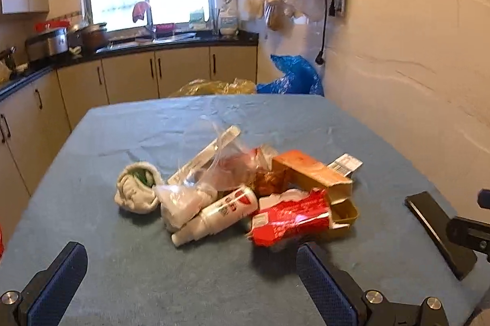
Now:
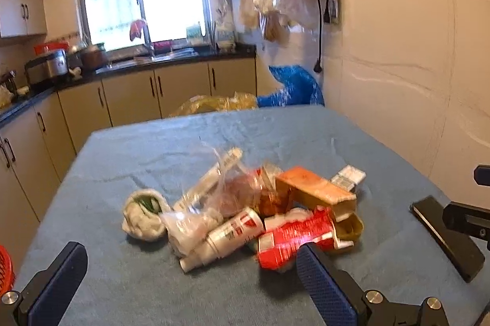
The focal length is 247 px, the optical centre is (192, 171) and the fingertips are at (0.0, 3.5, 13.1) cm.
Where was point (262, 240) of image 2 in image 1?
[255, 218]
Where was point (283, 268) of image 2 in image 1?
[277, 247]
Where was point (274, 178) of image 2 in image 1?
[271, 159]
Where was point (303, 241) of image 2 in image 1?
[298, 222]
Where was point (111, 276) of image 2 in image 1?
[101, 249]
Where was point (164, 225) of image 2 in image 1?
[157, 198]
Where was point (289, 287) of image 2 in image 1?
[282, 268]
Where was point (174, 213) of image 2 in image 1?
[168, 186]
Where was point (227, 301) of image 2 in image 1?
[218, 278]
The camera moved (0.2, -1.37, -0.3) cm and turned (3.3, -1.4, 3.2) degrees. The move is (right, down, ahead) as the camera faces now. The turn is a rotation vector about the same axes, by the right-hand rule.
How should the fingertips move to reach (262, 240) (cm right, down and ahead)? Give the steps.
In image 1: (255, 218)
Lens distortion: too large to triangulate
Estimated depth ~ 25.7 cm
Right of the camera ~ 7.7 cm
Down from the camera ~ 7.6 cm
Offset = (right, down, depth) - fingertips = (7.7, 7.6, 25.7) - (0.0, 3.5, 13.1) = (7.7, 4.1, 12.6) cm
Between the fingers? no
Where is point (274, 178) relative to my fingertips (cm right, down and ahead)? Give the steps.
In image 1: (271, 159)
Lens distortion: small
With the camera's turn undone = (271, 159) rotated by (-3.3, 1.4, -3.2) degrees = (277, 169)
Parallax in y = 169 - 178 = -9 px, too small to triangulate
Estimated depth ~ 32.7 cm
Right of the camera ~ 11.3 cm
Down from the camera ~ 1.0 cm
Offset = (right, down, depth) - fingertips = (11.3, 1.0, 32.7) - (0.0, 3.5, 13.1) = (11.3, -2.5, 19.6) cm
Between the fingers? no
